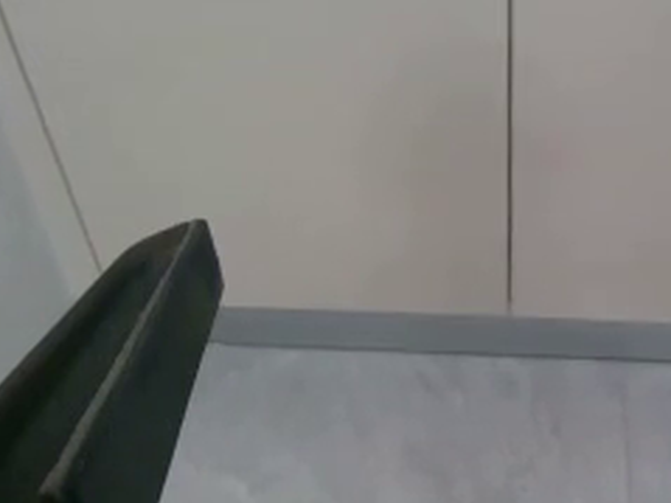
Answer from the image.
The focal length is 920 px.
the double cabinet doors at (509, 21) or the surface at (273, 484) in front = the double cabinet doors at (509, 21)
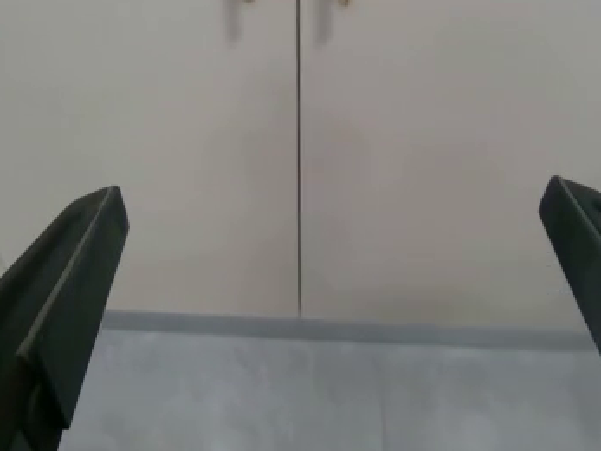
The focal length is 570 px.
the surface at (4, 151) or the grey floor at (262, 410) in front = the surface at (4, 151)
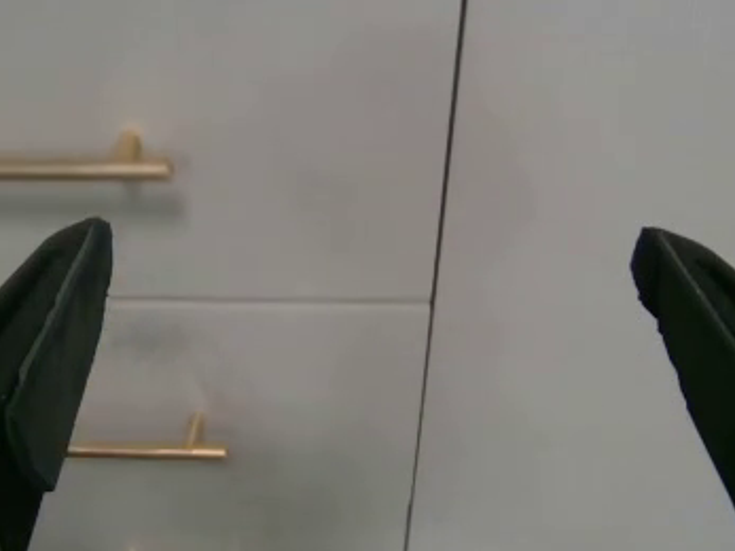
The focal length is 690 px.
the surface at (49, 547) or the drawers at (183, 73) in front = the drawers at (183, 73)
